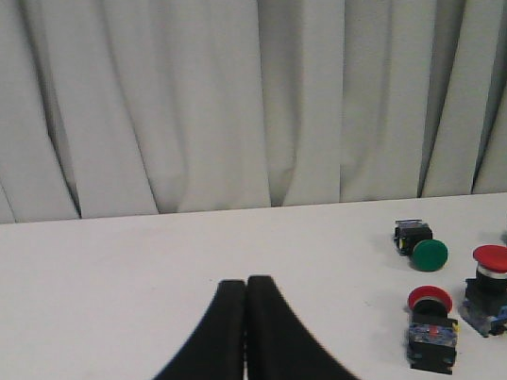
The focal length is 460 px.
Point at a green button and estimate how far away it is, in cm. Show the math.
Pixel: (430, 253)
Opposite edges: (412, 255), (447, 255)
Size in the image = 447 - 412 = 35 px
Actual size ~ 3.8 cm
Distance from the camera = focal length * actual size / size in the image = 460 * 3.8 / 35 = 49.9 cm
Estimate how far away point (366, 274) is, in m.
0.565
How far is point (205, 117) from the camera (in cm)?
61.3
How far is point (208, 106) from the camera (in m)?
0.605
